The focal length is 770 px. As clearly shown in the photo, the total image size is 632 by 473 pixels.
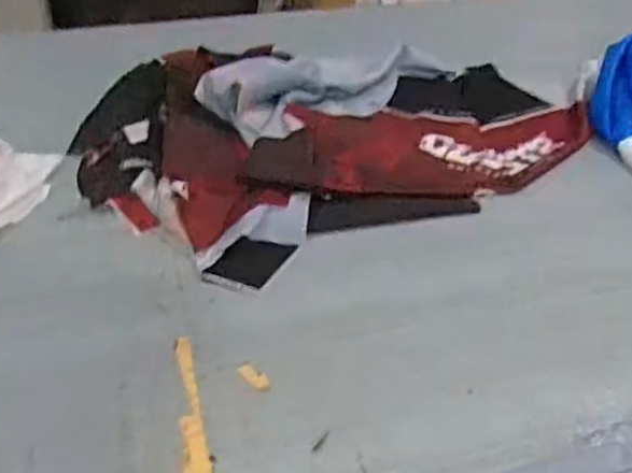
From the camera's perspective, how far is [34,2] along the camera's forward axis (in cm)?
204.2

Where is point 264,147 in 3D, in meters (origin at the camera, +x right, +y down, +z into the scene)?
(-0.051, -0.087, 0.763)

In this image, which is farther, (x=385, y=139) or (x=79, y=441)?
(x=385, y=139)

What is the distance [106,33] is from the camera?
41.51 inches

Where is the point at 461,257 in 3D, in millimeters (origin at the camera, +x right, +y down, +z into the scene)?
(130, 19, 688)

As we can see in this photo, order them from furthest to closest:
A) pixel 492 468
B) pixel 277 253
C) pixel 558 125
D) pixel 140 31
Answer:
pixel 140 31, pixel 558 125, pixel 277 253, pixel 492 468

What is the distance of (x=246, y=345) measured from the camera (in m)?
0.591

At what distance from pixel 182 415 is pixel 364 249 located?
23.5 centimetres

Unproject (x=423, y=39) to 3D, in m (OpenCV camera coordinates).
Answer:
(0.177, -0.324, 1.266)

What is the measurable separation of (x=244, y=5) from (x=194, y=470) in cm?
211.6

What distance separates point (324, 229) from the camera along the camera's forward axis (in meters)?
0.701

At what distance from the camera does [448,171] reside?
78.1cm

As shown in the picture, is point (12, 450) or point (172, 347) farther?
point (172, 347)

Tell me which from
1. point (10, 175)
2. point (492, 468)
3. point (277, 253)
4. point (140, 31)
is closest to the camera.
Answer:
point (492, 468)

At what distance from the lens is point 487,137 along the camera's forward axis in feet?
2.758

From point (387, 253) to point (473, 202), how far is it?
0.118 meters

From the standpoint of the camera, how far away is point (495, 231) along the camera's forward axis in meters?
0.717

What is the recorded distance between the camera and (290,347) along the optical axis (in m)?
0.592

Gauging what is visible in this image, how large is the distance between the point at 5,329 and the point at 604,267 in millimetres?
493

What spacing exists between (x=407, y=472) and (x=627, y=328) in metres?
0.244

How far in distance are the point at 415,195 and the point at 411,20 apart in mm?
671

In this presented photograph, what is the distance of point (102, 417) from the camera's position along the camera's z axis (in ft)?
1.699

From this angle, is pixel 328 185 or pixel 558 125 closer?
pixel 328 185
